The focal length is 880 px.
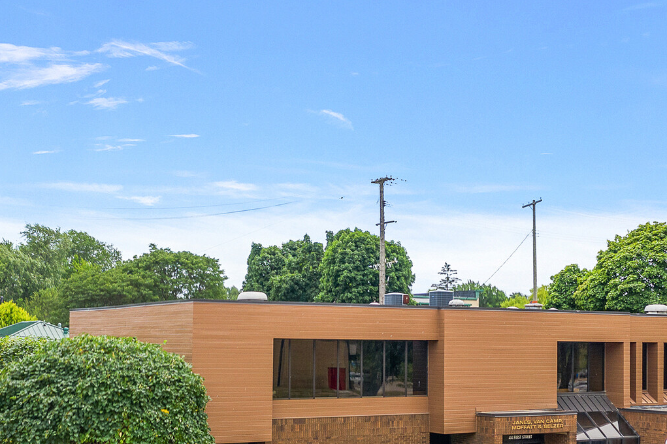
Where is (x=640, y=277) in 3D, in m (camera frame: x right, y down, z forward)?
(19.68, 3.50, 54.94)

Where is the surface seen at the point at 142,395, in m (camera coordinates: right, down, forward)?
(-4.34, 3.98, 20.32)

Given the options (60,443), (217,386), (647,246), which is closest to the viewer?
(60,443)

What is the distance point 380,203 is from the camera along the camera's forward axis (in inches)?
1958

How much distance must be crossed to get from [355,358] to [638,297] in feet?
110

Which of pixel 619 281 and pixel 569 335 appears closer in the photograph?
pixel 569 335

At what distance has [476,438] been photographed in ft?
89.4

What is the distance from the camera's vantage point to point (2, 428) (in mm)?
20071

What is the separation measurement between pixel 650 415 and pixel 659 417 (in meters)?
0.43

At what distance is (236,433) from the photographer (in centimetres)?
2419

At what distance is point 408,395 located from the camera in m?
27.5

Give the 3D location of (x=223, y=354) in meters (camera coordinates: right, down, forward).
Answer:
(-3.00, 3.67, 24.45)

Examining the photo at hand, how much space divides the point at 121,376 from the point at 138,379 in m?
0.39

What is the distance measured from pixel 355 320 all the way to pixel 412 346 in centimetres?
245

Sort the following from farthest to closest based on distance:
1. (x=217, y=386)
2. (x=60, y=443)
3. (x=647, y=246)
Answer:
(x=647, y=246), (x=217, y=386), (x=60, y=443)

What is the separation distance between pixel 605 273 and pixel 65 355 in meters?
43.8

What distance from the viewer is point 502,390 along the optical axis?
91.2 ft

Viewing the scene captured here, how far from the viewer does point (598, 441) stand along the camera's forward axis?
2849 cm

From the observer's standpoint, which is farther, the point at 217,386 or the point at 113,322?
the point at 113,322

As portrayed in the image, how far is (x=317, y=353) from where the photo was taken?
2633 cm

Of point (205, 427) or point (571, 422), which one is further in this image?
point (571, 422)

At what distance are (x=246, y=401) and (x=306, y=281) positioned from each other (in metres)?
55.8

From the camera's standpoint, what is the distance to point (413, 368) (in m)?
27.7
